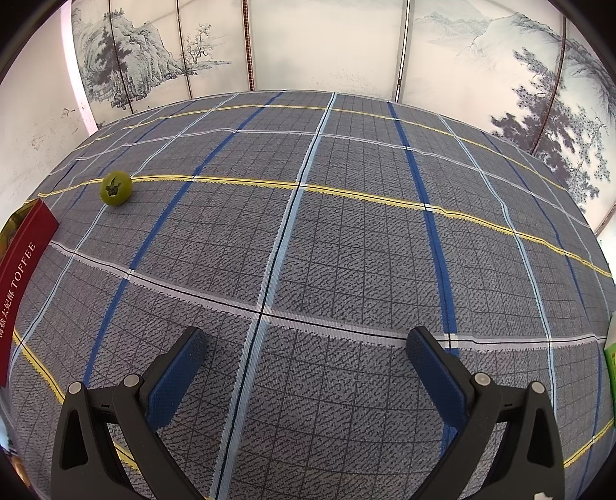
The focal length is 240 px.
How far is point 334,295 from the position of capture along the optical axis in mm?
128

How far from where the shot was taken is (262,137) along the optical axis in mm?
247

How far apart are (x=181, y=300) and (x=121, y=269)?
67mm

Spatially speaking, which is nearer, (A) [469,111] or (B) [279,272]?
(B) [279,272]

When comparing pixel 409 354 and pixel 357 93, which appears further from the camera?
pixel 357 93

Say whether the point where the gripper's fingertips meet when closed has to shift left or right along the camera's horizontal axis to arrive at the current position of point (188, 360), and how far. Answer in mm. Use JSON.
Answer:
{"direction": "left", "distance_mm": 50}

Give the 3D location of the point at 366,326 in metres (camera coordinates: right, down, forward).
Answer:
(0.031, 0.034, 0.117)

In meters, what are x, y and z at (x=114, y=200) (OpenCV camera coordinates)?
(-0.190, -0.060, 0.171)

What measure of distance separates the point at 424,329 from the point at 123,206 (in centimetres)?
26.7

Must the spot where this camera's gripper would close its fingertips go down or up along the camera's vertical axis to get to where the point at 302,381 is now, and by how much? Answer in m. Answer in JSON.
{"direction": "down", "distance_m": 0.020}

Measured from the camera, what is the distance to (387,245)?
14.9 centimetres

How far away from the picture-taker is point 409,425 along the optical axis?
8.5cm

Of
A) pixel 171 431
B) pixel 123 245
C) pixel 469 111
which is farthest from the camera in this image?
pixel 469 111

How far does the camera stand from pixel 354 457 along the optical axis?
0.08 metres

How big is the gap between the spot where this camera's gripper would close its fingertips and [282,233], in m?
0.06

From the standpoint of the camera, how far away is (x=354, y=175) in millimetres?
196

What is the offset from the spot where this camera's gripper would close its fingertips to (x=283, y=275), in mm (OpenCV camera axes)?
(-14, -28, 7)

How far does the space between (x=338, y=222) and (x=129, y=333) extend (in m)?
0.16

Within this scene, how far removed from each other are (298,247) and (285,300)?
38mm

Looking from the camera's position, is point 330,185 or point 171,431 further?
point 330,185

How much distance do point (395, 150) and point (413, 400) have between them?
9.53 inches

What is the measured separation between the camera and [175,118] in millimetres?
337

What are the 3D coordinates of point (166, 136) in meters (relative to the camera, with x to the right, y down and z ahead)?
(-0.214, -0.190, 0.280)

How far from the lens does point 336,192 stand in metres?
0.18

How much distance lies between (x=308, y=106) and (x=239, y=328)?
0.35 meters

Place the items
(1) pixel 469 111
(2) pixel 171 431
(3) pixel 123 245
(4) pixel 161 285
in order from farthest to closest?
(1) pixel 469 111 > (3) pixel 123 245 > (4) pixel 161 285 > (2) pixel 171 431

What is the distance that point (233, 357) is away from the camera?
4.24 inches
